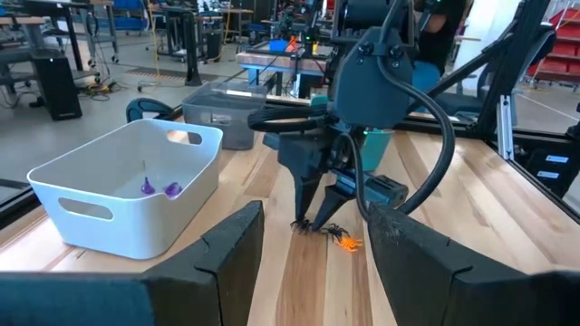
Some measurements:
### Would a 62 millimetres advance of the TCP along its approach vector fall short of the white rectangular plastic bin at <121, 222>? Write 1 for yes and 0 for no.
1

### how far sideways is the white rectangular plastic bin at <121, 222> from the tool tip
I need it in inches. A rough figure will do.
7 inches to the left.

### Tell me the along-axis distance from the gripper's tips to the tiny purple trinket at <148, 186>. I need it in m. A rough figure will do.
0.28 metres.

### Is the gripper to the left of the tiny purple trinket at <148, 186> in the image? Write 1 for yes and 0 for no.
0

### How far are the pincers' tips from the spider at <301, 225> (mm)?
272 millimetres.

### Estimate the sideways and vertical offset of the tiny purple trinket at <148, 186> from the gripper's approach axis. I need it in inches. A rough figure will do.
8 inches to the left; 4 inches down.

